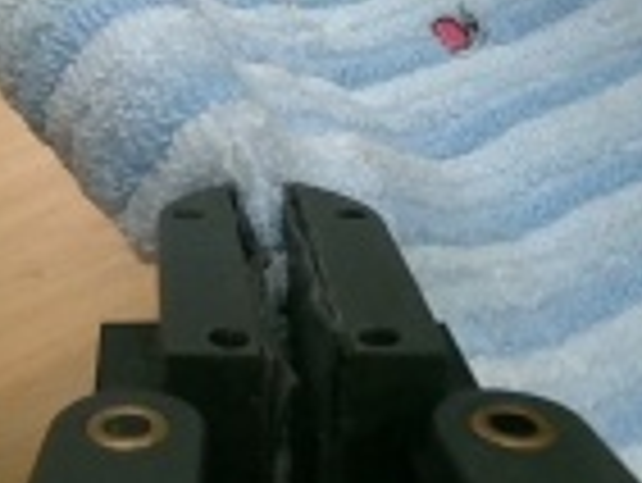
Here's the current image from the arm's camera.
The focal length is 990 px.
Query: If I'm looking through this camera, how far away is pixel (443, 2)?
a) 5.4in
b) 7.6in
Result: b
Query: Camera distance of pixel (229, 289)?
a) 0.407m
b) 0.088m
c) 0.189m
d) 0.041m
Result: b
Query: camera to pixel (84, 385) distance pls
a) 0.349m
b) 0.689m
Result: a
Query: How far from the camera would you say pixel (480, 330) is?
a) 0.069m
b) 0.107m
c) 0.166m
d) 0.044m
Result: c
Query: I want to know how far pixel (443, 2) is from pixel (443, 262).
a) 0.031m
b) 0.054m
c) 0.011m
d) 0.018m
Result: b
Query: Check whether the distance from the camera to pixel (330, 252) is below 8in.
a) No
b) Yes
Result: b
